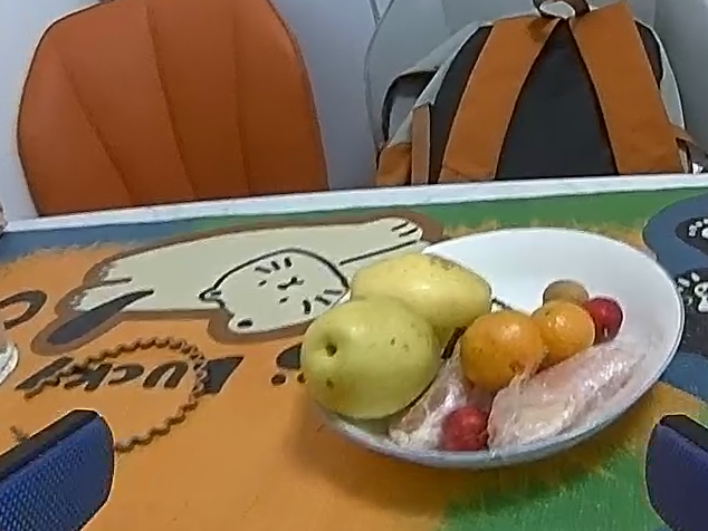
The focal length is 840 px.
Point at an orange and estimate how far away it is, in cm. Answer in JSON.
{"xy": [504, 346], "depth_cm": 40.8}
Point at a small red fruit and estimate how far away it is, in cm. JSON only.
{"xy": [603, 310], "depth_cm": 45.5}
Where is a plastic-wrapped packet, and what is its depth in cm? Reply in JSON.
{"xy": [541, 406], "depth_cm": 37.8}
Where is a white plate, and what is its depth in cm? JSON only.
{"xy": [522, 260], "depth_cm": 52.1}
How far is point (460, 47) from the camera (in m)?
1.011
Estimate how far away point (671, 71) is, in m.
0.882
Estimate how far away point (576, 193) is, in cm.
65.3
